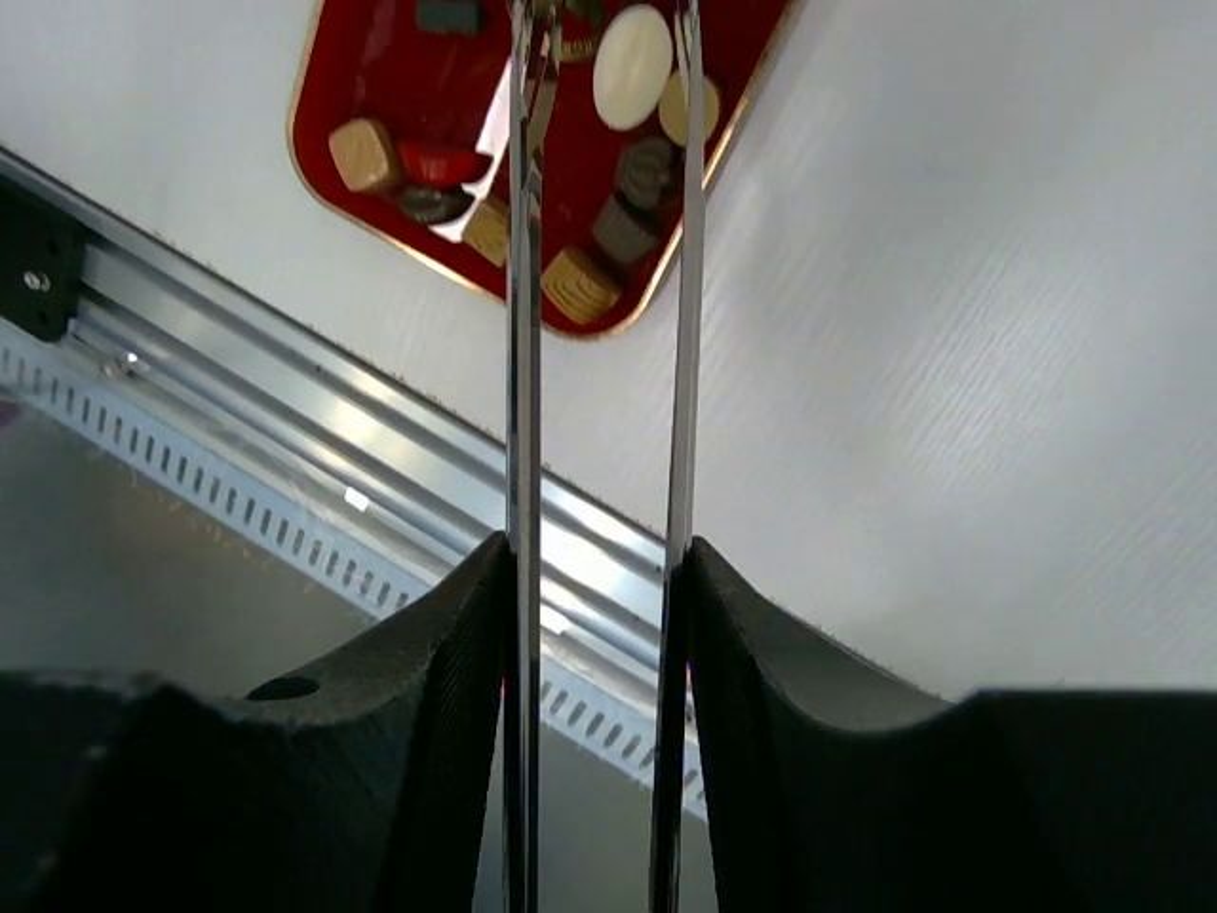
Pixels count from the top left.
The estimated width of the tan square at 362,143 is 2.7 centimetres.
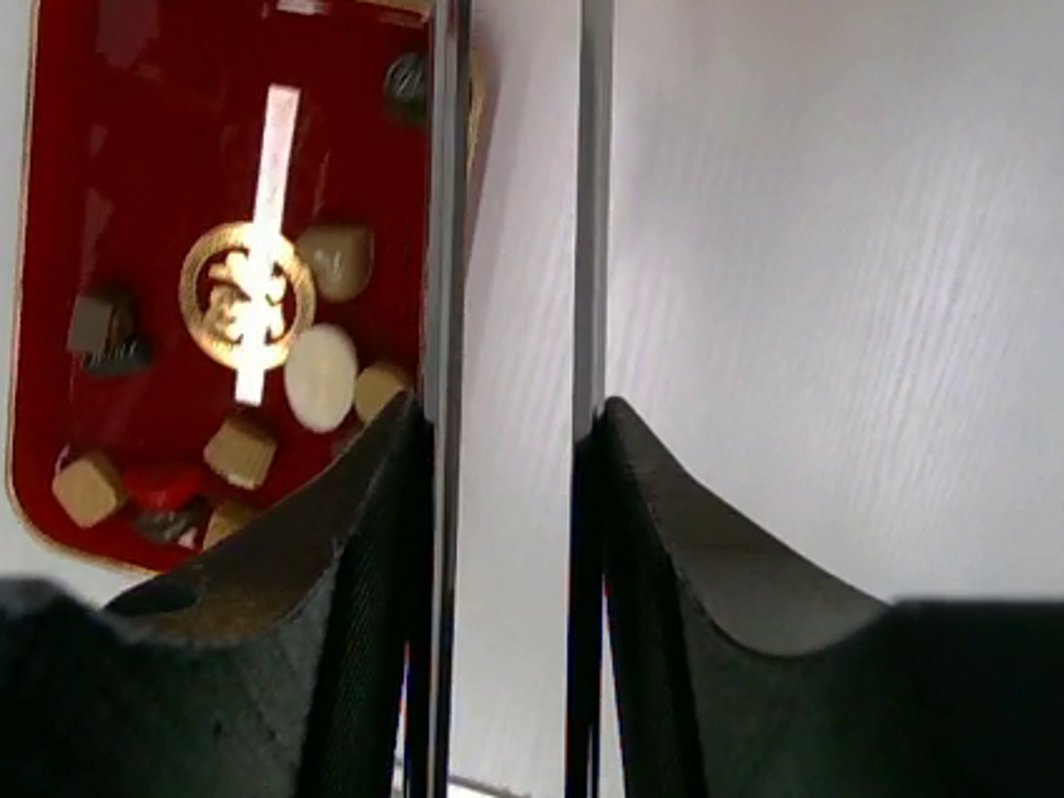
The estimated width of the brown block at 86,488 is 2.7 centimetres.
